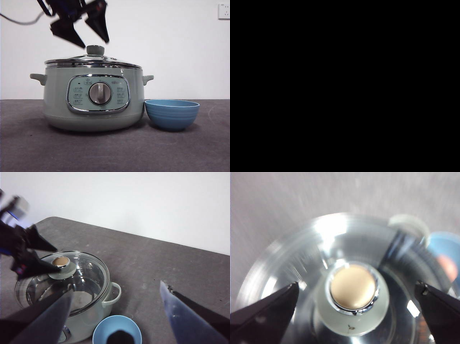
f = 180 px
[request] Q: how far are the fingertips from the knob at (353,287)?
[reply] Around 0.7in
